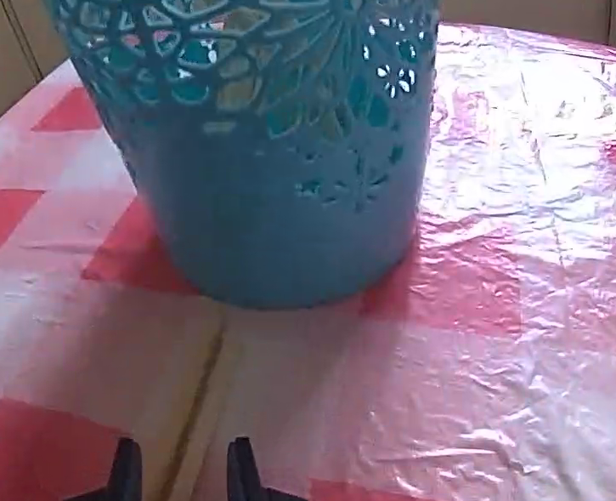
Prompt: depth of pixel (332, 420)
Report lengths in millimeters. Digits only.
Response: 135

Prompt: Tell me the distance from the viewpoint to pixel (156, 496). Report lengths in millimeters. Digits only.
Response: 119

Prompt: Pixel (612, 178) is less than 400 millimetres from camera, true?
Response: yes

